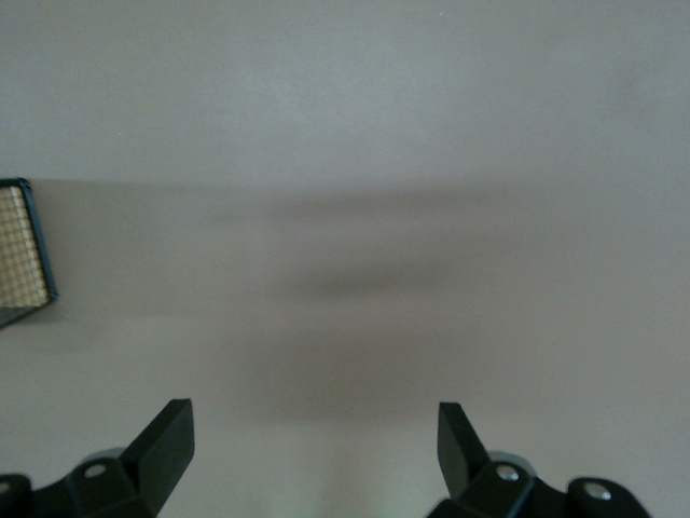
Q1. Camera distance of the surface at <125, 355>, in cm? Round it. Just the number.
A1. 57

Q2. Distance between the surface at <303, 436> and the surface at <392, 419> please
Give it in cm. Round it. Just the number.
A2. 13

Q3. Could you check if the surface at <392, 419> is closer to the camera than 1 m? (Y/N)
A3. Y

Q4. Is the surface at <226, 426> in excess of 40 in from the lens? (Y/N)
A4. N

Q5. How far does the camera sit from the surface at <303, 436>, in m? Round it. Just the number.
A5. 0.60

